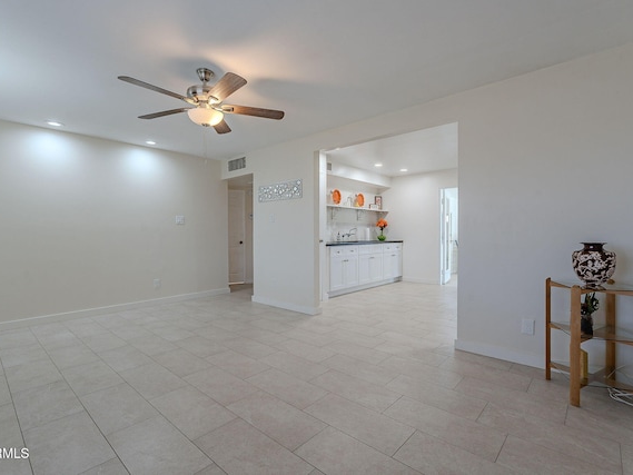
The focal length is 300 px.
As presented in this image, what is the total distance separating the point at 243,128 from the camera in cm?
388

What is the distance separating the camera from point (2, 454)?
151 cm

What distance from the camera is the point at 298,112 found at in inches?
134

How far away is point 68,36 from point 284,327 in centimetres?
325

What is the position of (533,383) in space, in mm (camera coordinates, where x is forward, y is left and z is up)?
(2342, -1621, -1094)

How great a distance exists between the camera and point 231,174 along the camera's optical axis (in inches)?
216

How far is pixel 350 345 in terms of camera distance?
10.2 feet

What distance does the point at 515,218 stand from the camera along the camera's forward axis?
2.71 m

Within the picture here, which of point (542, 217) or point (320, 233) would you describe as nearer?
point (542, 217)

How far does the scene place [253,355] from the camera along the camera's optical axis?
282 centimetres

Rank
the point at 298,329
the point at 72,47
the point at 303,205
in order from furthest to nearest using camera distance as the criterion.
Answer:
the point at 303,205 > the point at 298,329 > the point at 72,47

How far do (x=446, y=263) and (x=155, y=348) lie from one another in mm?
6453

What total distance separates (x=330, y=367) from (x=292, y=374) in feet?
1.14

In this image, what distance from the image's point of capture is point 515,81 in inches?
105

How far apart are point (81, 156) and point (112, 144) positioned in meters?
0.46

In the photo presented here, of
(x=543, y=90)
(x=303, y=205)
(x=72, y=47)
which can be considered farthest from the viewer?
(x=303, y=205)

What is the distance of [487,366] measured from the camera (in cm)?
264

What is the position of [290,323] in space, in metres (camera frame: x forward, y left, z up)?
(3.86, 0.34, -1.10)

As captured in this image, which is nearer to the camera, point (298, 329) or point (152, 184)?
point (298, 329)

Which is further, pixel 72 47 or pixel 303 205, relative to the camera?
pixel 303 205

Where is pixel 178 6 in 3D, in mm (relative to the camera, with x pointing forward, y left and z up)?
(1763, 821, 1371)

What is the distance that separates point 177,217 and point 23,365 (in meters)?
2.93

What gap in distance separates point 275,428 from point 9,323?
3912 mm
